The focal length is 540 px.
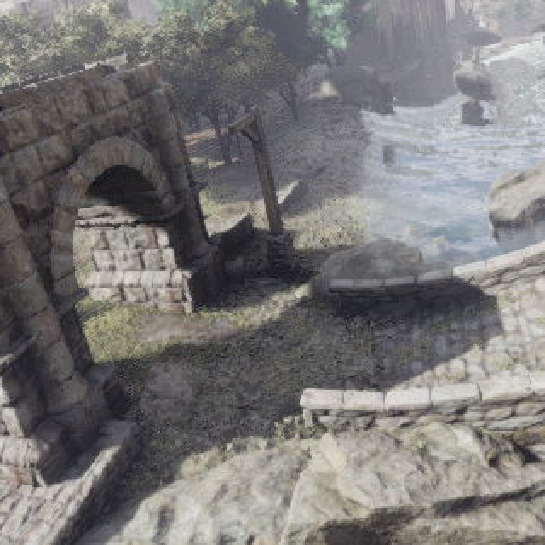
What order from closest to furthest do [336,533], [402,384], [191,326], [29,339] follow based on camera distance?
[336,533], [29,339], [402,384], [191,326]

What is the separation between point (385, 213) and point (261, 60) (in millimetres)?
8992

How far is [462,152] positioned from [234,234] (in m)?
18.4

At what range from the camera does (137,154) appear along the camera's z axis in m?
11.7

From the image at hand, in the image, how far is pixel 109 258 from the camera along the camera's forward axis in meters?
14.2

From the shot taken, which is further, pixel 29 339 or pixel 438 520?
pixel 29 339

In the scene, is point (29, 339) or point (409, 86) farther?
point (409, 86)

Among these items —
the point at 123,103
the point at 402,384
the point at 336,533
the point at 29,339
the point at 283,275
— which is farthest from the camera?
the point at 283,275

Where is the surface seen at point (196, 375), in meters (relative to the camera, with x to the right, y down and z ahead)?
(-1.64, 2.09, 11.85)

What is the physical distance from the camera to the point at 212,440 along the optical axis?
33.8 feet

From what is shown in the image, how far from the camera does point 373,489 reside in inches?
319

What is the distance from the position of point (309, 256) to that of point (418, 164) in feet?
45.2

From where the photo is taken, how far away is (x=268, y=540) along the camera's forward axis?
826 centimetres

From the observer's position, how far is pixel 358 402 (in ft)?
30.9

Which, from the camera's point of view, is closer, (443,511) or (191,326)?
(443,511)

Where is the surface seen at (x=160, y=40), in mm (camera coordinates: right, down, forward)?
(-5384, -11198, 24522)

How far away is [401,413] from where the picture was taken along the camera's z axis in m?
9.33

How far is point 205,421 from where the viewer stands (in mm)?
10725

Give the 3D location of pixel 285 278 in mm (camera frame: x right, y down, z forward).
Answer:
(305, 71, 15468)

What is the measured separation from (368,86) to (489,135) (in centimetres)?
1489

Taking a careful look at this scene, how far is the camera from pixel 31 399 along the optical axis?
914cm

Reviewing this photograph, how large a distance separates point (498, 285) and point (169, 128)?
8142mm

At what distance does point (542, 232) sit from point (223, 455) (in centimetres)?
1314
